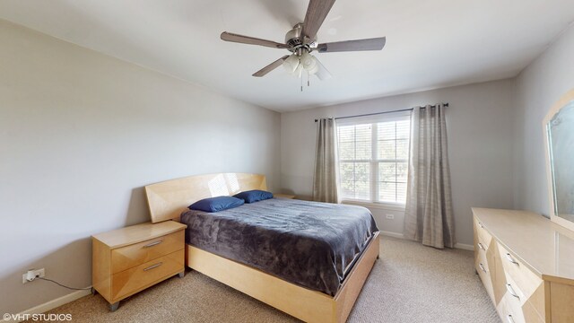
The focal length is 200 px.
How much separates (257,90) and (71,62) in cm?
212

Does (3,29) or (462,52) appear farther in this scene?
(462,52)

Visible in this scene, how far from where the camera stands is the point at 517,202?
2.77 m

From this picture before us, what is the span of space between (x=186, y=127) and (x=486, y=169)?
14.5 feet

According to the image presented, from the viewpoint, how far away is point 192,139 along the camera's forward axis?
3.06 m

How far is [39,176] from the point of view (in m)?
1.82

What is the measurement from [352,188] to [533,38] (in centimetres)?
291

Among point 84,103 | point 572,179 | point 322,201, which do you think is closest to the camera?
point 572,179

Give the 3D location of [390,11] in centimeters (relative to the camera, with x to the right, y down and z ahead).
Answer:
(80, -116, 158)

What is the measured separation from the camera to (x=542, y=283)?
1.07 meters

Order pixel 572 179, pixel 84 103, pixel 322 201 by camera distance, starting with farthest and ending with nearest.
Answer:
pixel 322 201, pixel 84 103, pixel 572 179

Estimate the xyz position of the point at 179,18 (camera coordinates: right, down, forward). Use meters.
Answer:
(-0.87, -1.16, 1.65)

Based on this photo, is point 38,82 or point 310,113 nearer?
point 38,82

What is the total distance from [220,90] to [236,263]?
8.52 ft

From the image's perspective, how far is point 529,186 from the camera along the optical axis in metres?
2.45

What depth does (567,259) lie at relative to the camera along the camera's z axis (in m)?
1.19

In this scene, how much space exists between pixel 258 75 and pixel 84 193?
2.13 meters

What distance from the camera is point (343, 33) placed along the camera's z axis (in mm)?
1845

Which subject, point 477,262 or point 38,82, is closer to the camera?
point 38,82

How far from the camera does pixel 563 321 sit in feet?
3.36

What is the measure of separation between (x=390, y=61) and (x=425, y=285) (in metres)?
2.53

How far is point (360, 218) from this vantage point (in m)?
2.39

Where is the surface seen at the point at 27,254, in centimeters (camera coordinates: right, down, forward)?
(-224, 80, 176)
